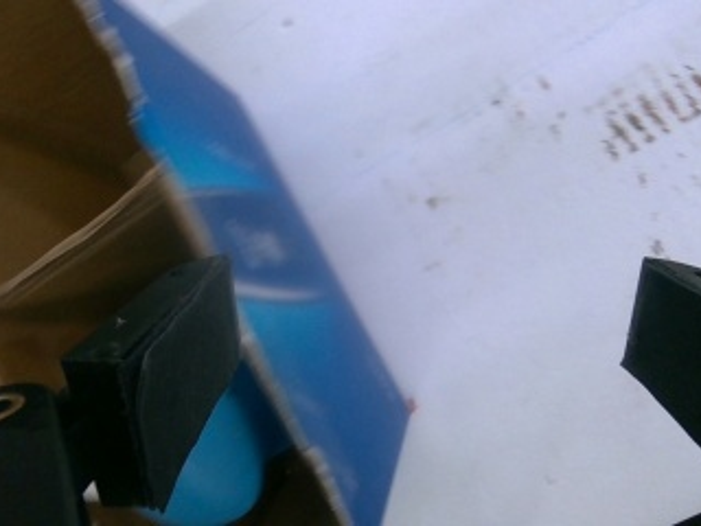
Estimate how far the spot at (496, 84) lies from the spot at (384, 465) in the physical scene. Measure in millimetres.

236

I'd like the distance from the camera to the spot at (419, 60). Measure in millimetres.

306

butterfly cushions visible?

No.

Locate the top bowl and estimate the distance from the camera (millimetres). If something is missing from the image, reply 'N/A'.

N/A

